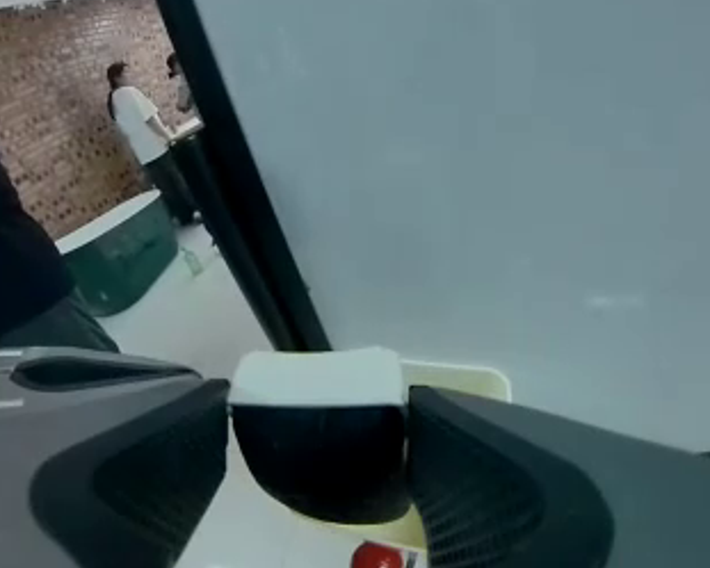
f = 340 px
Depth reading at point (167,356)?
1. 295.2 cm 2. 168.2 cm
2
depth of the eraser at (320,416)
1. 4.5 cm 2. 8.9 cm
2
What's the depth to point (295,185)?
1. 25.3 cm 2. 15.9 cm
2
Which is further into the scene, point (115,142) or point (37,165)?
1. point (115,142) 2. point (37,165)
1
